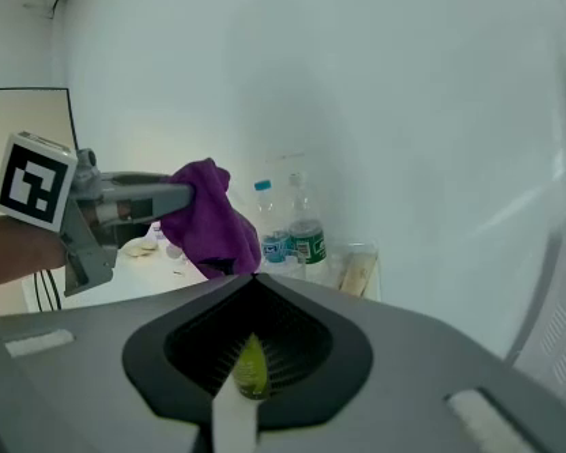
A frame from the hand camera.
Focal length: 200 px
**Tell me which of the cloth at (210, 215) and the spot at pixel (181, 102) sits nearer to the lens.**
the cloth at (210, 215)

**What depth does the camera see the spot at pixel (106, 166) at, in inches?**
about 29.8 inches

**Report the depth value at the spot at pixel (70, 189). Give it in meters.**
about 0.126 meters

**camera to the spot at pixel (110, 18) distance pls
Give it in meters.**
about 0.441 meters

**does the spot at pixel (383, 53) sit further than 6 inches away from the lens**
yes

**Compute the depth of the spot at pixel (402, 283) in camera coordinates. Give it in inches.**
about 18.8 inches

